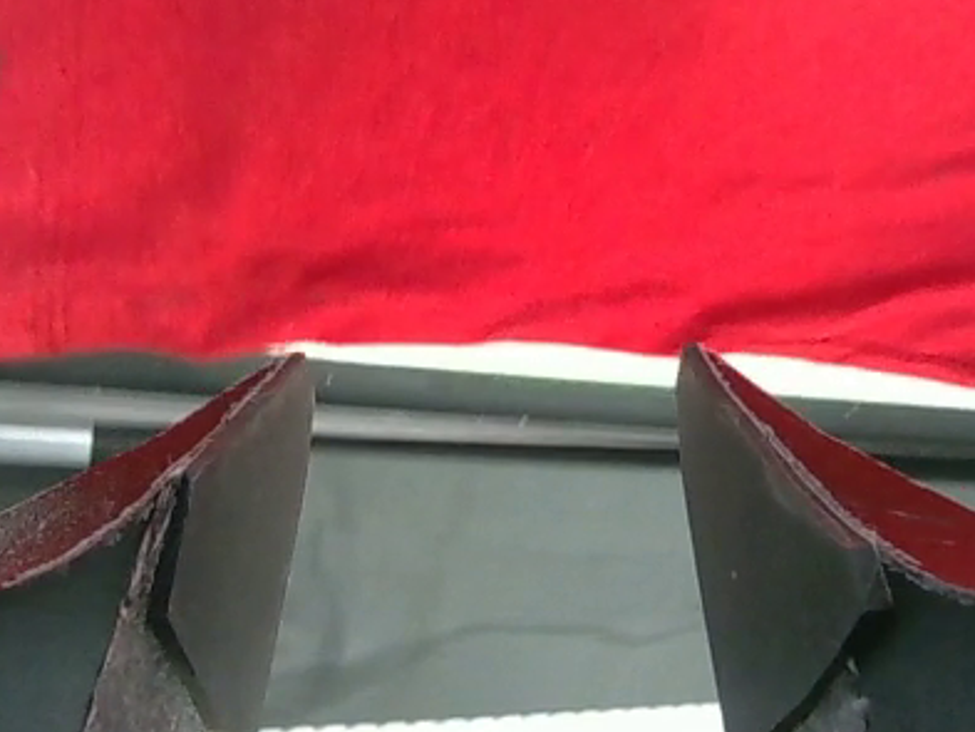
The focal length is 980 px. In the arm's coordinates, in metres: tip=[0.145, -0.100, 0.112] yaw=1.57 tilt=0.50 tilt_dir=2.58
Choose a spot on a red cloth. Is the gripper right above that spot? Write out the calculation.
Red cloth: at (807, 6)
Spot straight below the gripper: (370, 149)
Offset right in the image: about 0.117 m
Offset up in the image: about 0.028 m
Image right, in the arm's axes = (cos(yaw), sin(yaw)) = (cos(1.57), sin(1.57)) = (0.001, 1.000)
Image up, in the arm's axes = (-sin(yaw), cos(yaw)) = (-1.000, 0.001)
Move = offset right * image right + offset up * image up = 0.117 * (0.001, 1.000) + 0.028 * (-1.000, 0.001) = (-0.028, 0.117) m
New position = tip + move = (0.145, -0.100) + (-0.028, 0.117) = (0.117, 0.017) m
Length of the move = sqrt((-0.028)^2 + 0.117^2) = 0.120 m
Lined up (within 0.02 m)? 0.120 >= 0.02, so no
